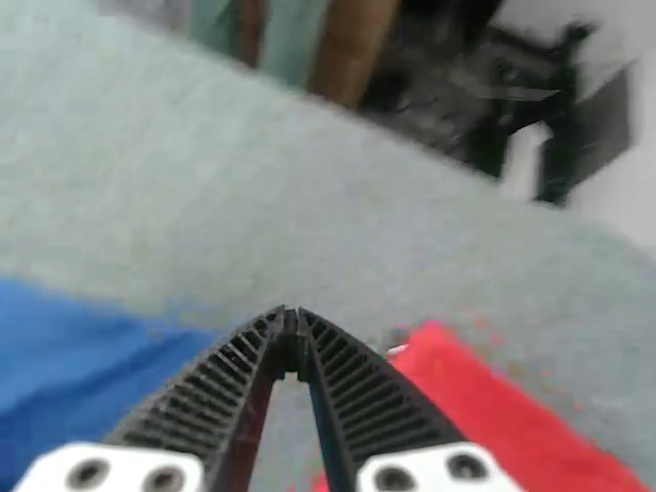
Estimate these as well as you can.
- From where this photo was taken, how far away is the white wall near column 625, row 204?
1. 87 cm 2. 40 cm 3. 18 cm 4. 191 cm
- 1. 87 cm
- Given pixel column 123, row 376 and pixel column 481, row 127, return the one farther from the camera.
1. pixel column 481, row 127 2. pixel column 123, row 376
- 1. pixel column 481, row 127
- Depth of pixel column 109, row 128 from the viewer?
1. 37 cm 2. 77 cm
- 1. 37 cm
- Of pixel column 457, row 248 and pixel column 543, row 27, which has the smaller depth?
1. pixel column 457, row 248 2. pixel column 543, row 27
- 1. pixel column 457, row 248
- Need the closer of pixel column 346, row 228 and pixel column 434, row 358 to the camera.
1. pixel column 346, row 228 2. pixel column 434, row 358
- 2. pixel column 434, row 358
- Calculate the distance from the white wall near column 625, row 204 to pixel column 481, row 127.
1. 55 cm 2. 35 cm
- 1. 55 cm
